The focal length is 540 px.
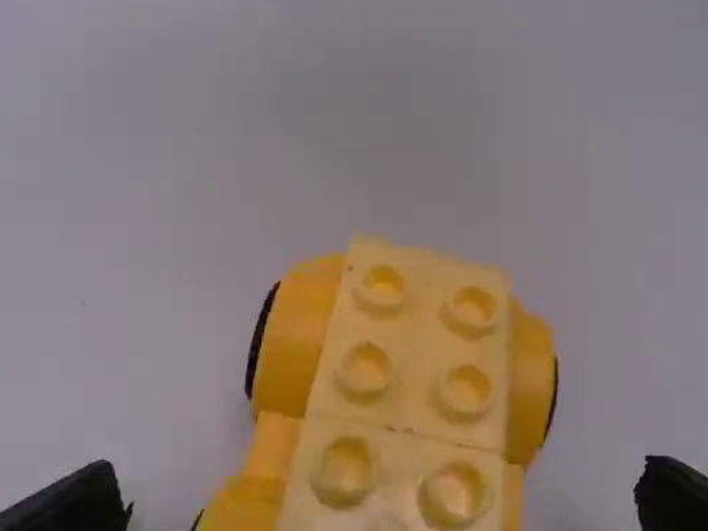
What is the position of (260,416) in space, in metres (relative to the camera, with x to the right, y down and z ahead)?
(-0.017, 0.028, 0.100)

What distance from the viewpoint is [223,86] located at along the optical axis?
0.643 feet

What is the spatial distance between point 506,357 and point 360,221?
7.9 centimetres

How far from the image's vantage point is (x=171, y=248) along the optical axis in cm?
14.9

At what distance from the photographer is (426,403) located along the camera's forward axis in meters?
0.086

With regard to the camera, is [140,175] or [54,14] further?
[54,14]

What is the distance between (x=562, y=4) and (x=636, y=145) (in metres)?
0.105

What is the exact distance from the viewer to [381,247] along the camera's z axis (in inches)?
4.14

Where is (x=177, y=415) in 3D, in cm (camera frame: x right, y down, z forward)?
(-4.0, 3.4, 12.0)

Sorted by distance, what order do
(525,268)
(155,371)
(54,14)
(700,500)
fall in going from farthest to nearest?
(54,14)
(525,268)
(155,371)
(700,500)

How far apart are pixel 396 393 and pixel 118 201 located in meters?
0.110

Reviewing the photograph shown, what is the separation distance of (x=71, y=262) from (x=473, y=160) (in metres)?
0.127

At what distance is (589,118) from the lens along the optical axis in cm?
20.7

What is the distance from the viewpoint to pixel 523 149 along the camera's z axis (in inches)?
7.51

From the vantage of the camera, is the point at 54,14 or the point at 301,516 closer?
the point at 301,516

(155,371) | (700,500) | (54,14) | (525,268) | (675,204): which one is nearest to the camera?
(700,500)

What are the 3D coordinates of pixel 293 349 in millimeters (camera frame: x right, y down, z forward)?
(-11, 15, 96)

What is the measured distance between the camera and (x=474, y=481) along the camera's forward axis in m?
0.079

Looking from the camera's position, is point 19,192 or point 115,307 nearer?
point 115,307

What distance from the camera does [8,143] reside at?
16.9 cm

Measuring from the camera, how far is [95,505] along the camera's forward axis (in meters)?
0.086

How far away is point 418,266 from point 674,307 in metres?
0.098

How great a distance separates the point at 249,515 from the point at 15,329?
8.7 centimetres
